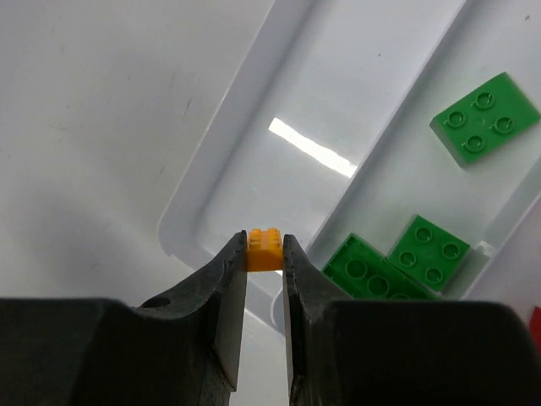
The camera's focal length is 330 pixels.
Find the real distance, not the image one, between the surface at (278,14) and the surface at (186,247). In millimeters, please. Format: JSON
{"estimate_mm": 182}
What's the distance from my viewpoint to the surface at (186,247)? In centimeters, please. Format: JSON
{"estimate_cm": 25.5}
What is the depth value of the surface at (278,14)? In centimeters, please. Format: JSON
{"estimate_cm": 23.1}
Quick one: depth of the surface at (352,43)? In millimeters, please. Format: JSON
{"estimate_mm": 216}
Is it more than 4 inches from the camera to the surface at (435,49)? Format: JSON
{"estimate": true}
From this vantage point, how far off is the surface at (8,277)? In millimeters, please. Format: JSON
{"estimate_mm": 315}
